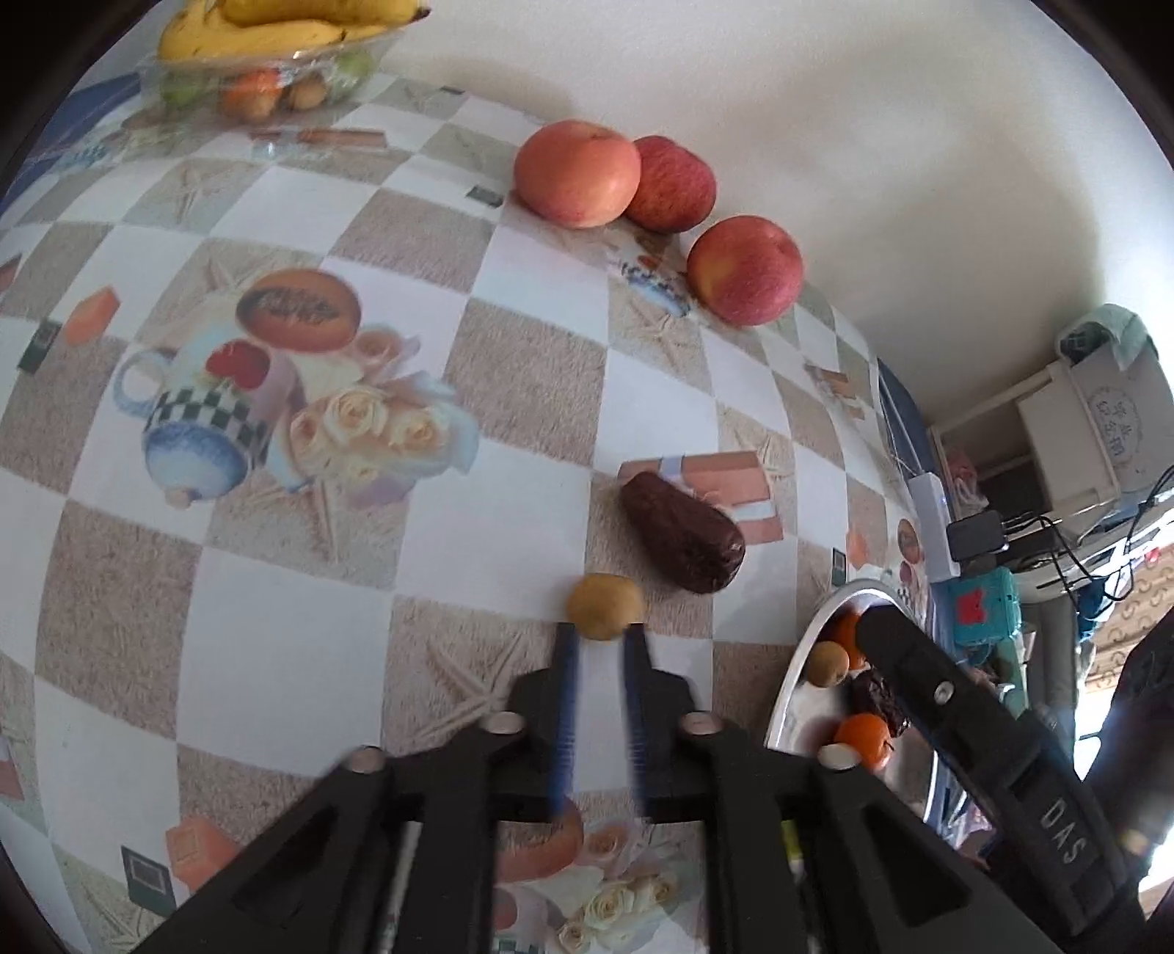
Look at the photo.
Could you tell me how far apart the dark wrinkled date seen at (683, 540) and the small yellow-brown fruit seen at (606, 615) really are (centimetres)? Digits only.
4.0
Can you estimate how wide the small yellow-brown fruit seen at (606, 615) actually is (centimetres)? Digits only.
2.8
From where this photo was taken, how far away is the dark wrinkled date seen at (683, 540) (centimetres)? Digits only.
16.2
